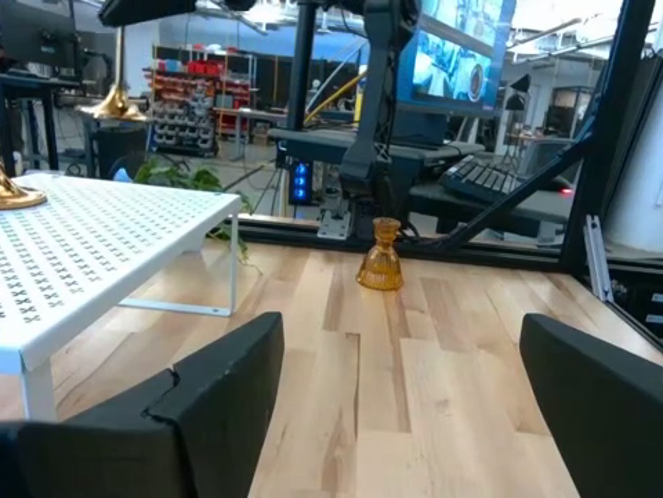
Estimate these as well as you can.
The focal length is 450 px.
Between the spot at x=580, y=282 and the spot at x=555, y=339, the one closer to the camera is the spot at x=555, y=339.
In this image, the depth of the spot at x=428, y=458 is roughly 13.6 inches.
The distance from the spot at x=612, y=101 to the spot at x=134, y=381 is 29.5 inches.
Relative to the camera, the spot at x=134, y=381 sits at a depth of 16.2 inches.
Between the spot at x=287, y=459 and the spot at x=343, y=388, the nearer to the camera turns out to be the spot at x=287, y=459.
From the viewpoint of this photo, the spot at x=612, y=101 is 26.1 inches away.
